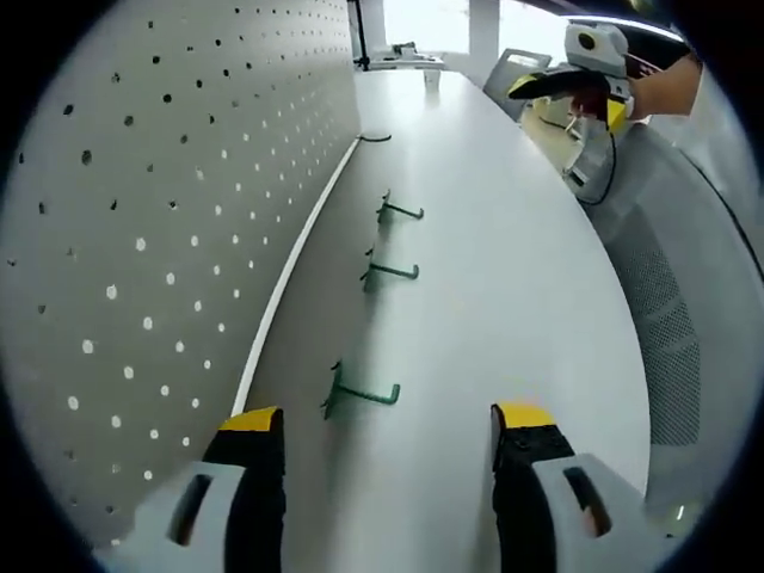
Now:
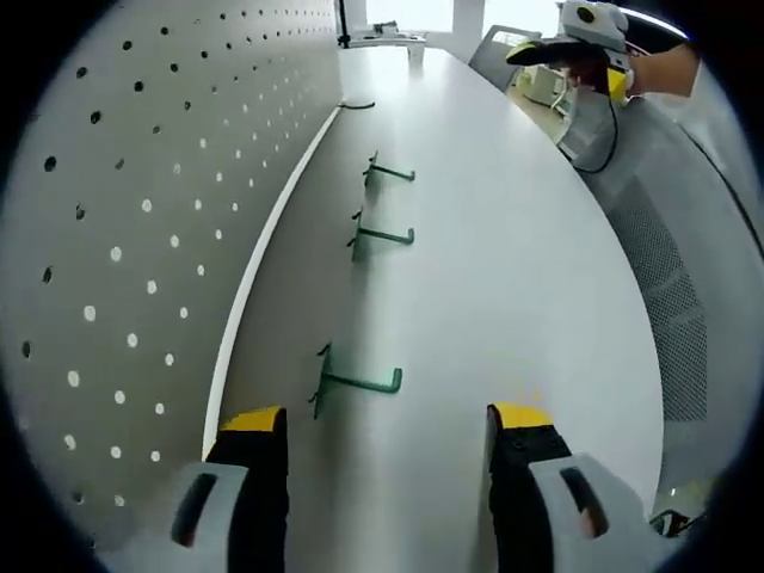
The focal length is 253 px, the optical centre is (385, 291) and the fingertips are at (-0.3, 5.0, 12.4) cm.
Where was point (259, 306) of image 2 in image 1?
[280, 335]
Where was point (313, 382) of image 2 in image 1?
[325, 392]
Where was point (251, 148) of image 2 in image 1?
[278, 186]
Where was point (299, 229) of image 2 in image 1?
[317, 266]
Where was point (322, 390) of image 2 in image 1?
[333, 401]
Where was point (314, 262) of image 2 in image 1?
[331, 292]
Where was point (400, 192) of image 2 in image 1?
[409, 230]
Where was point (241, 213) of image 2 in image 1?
[270, 246]
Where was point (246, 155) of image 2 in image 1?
[273, 193]
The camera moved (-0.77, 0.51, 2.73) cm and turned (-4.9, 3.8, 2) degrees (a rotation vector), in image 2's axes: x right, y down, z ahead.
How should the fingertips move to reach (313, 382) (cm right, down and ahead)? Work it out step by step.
Match in image 1: (325, 392)
Lens distortion: too large to triangulate
Estimated depth: about 13.2 cm
Right of the camera: about -4.1 cm
Down from the camera: about 5.1 cm
Offset = (right, down, depth) - fingertips = (-4.1, 5.1, 13.2) - (-0.3, 5.0, 12.4) = (-3.8, 0.1, 0.8) cm
Would the fingertips close on that exact spot? maybe
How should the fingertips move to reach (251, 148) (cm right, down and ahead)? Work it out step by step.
Match in image 1: (278, 186)
Lens distortion: too large to triangulate
Estimated depth: about 14.0 cm
Right of the camera: about -9.5 cm
Down from the camera: about -10.2 cm
Offset = (right, down, depth) - fingertips = (-9.5, -10.2, 14.0) - (-0.3, 5.0, 12.4) = (-9.2, -15.2, 1.6) cm
Would the fingertips close on that exact spot? no
